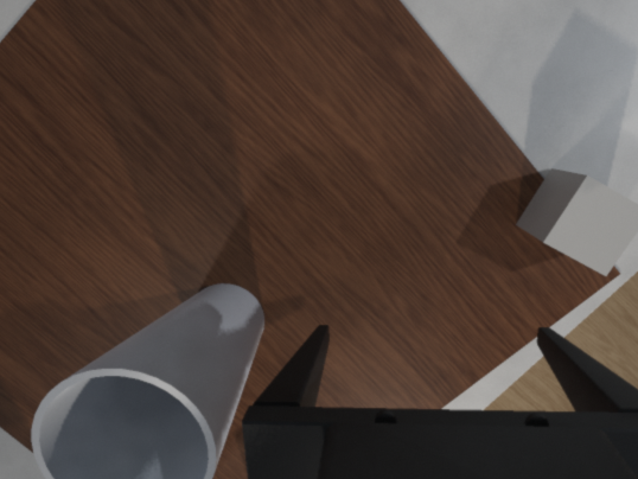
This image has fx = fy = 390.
The cube near (582, 218): how far in front of the fingers, along the direction the hand points in cm?
About 6.7 centimetres.
In the wrist cam, what up/down offset separates the end effector's pointing axis from the cup in cm?
Down by 6.8 centimetres.
Which of the spot at (346, 406) and the spot at (117, 251) is closer to the fingertips of the robot arm?
The spot at (346, 406).
The distance from the gripper fingertips to the spot at (147, 235) is what in cm?
About 19.3 centimetres.
Is the cube near (582, 218) right of the gripper or left of it?
Right.
Please report the up or down distance, in the wrist camera image, between the gripper's pointing line and the cube near (582, 218). (in cm)
Up by 2.8 centimetres.
